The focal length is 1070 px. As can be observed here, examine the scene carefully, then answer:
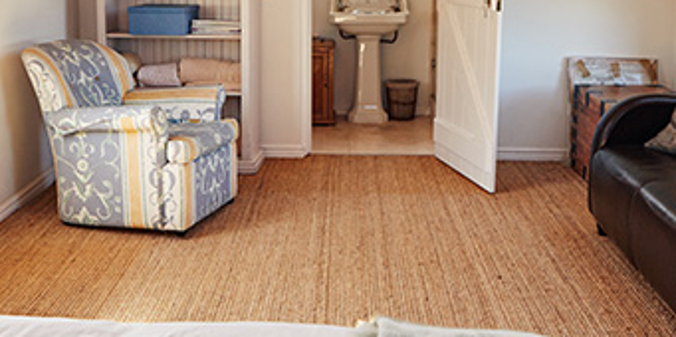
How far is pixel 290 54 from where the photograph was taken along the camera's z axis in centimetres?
646

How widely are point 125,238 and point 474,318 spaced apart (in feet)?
5.73

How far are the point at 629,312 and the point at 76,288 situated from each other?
6.77 ft

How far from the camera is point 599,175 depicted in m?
4.56

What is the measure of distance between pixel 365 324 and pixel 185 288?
7.00 feet

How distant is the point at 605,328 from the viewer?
146 inches

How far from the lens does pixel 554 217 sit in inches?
205

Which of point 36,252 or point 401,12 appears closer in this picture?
point 36,252

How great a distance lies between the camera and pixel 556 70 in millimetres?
6467

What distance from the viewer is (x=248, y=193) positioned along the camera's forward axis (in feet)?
18.6

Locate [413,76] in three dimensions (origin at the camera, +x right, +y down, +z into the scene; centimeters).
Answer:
(59, -72, 830)

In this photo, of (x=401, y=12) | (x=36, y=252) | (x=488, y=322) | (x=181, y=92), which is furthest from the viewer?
(x=401, y=12)

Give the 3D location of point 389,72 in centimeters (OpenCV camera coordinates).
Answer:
(40, -75, 828)

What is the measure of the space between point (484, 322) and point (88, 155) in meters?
1.99

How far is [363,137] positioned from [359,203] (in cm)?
189

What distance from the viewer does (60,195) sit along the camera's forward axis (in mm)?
4887

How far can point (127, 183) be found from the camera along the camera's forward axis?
4751 millimetres

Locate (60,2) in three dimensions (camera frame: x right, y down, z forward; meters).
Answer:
(-1.56, -0.93, 6.00)

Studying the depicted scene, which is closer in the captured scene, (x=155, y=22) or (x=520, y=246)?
(x=520, y=246)

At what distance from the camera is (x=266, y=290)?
409cm

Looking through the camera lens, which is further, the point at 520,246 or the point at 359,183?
the point at 359,183

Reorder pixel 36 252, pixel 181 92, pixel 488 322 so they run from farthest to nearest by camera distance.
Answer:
pixel 181 92 > pixel 36 252 > pixel 488 322

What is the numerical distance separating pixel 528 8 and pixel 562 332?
3.14 metres
